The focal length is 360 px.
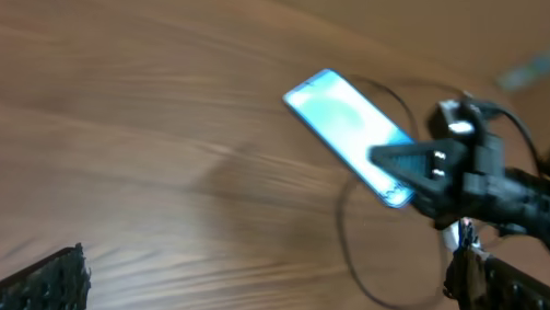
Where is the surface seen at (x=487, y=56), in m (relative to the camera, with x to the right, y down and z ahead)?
(0.578, -0.269, 0.976)

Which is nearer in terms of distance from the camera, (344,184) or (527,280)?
(527,280)

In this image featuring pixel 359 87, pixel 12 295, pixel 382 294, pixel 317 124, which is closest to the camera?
pixel 12 295

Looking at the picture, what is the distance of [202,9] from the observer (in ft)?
2.070

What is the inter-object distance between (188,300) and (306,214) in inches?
8.63

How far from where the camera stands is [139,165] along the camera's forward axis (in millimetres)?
468

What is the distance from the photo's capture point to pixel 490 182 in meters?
0.298

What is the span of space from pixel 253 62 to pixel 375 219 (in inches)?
13.80

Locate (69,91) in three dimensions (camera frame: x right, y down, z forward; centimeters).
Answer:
(-27.6, -8.5, 46.1)

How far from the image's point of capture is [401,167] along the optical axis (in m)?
0.342

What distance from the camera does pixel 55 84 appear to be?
0.456 metres

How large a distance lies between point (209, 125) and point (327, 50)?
344 millimetres

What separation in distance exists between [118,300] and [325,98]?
0.323 meters

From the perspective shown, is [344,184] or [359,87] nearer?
[344,184]

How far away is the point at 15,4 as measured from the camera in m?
0.471

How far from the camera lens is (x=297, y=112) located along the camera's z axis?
1.218ft

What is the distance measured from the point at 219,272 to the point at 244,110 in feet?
0.844

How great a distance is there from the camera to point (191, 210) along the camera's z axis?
18.89 inches

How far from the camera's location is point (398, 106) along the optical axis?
0.788 meters

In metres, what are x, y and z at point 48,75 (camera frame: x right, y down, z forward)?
(-0.303, -0.107, 0.457)

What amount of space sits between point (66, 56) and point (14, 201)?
0.688 feet

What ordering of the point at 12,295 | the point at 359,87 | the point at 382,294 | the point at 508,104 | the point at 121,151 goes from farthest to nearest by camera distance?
1. the point at 508,104
2. the point at 359,87
3. the point at 382,294
4. the point at 121,151
5. the point at 12,295
